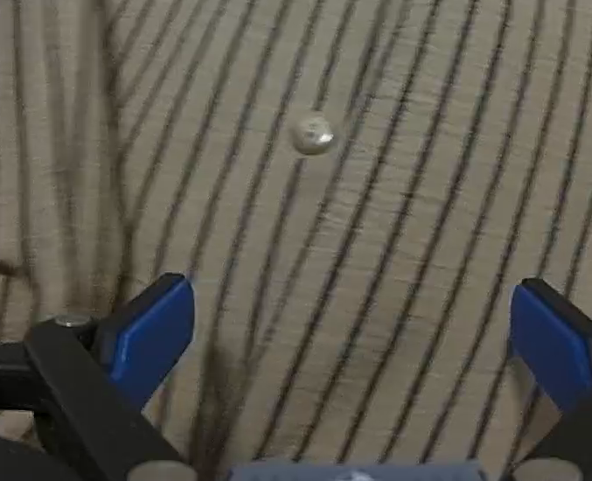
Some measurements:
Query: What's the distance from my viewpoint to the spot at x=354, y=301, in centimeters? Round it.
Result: 20 centimeters
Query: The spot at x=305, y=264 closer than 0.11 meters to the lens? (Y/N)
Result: N
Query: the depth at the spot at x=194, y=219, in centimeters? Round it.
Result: 21 centimeters
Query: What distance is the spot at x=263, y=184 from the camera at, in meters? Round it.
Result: 0.21 meters
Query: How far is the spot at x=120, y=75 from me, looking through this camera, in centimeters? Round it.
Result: 24 centimeters
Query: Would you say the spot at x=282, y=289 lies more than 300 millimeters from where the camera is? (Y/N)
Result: N
